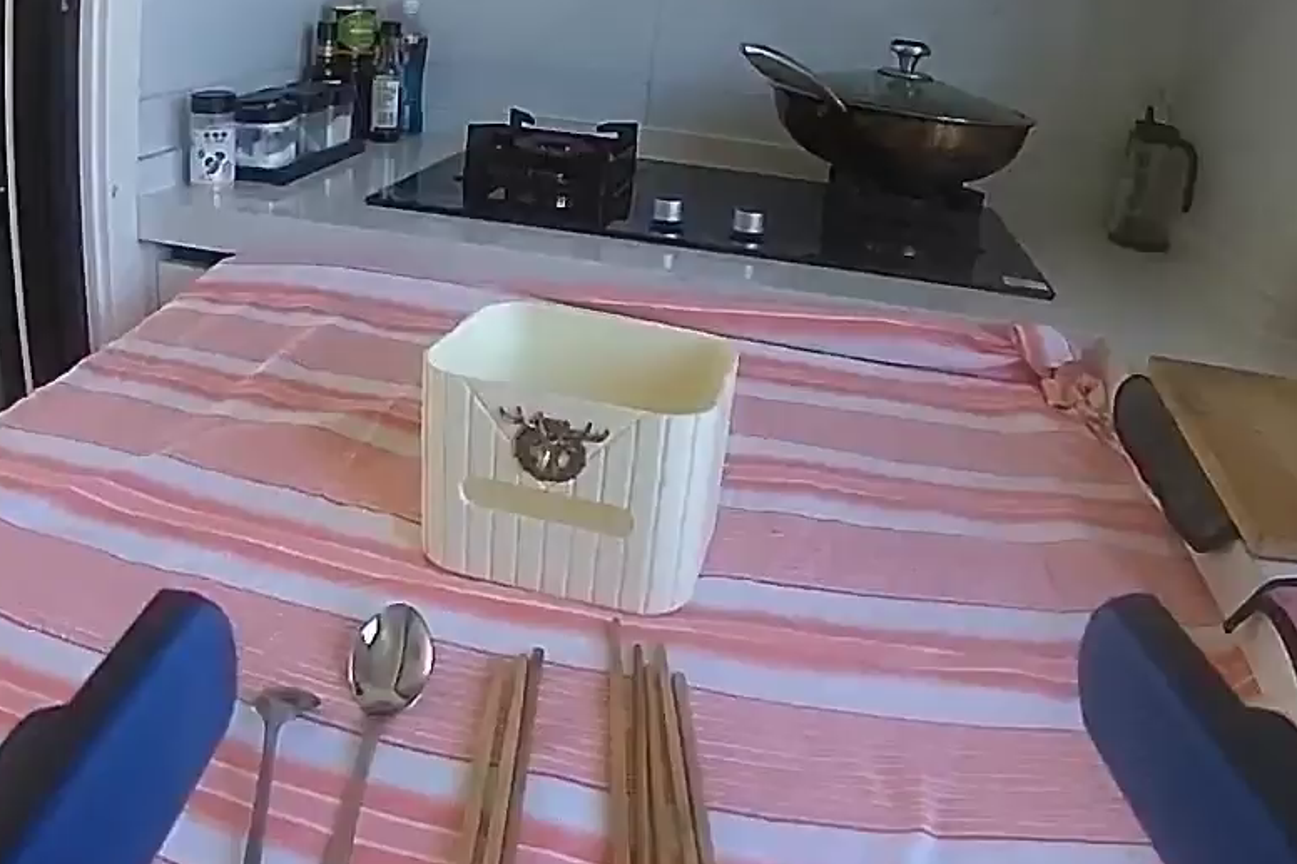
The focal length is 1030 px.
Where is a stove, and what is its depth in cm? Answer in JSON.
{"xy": [525, 172], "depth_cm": 122.0}
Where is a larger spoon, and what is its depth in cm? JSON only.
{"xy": [386, 670], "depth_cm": 45.5}
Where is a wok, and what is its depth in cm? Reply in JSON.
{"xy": [898, 127], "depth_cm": 106.9}
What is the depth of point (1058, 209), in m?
1.45
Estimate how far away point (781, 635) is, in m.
0.54
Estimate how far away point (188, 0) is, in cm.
107.9
